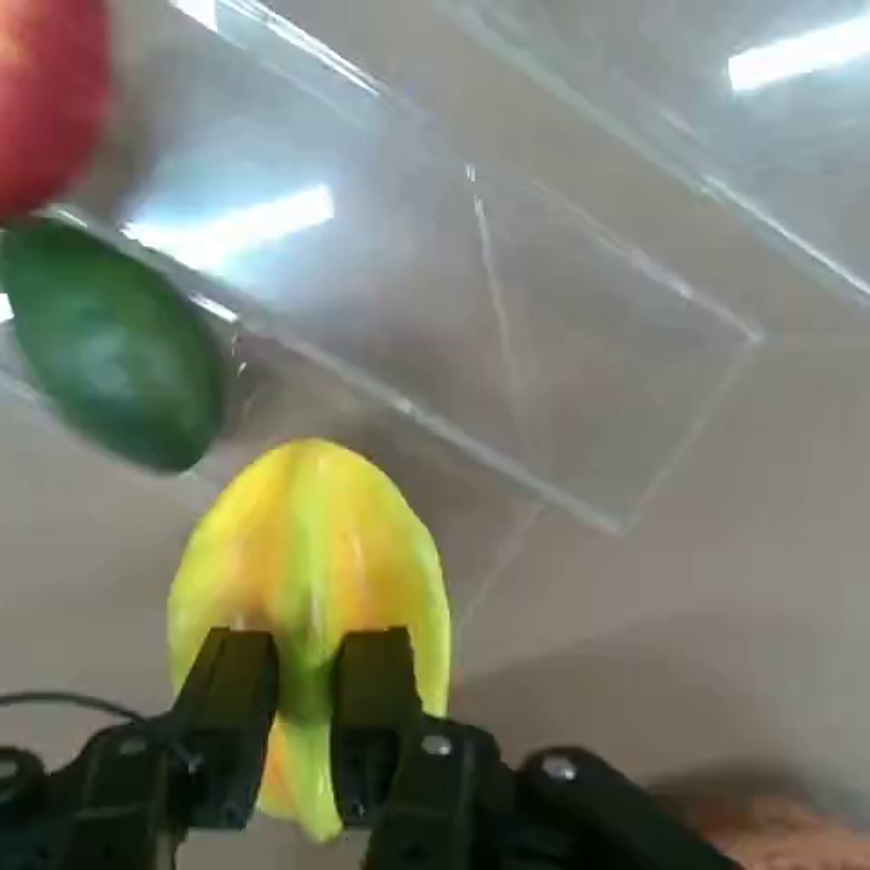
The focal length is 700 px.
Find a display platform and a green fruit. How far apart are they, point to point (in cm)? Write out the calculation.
Display platform: at (530, 309), depth ≈ 30.5 cm
Green fruit: at (113, 363), depth ≈ 21.7 cm
Difference across the image ≈ 15.5 cm
Depth difference = 30.5 − 21.7 = 8.8 cm
Straight-line distance = √(difference across the image² + depth difference²) = √(15.5² + 8.8²) = 17.8 cm
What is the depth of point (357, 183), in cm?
28.8
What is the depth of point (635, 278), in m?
0.305
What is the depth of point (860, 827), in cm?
38.5
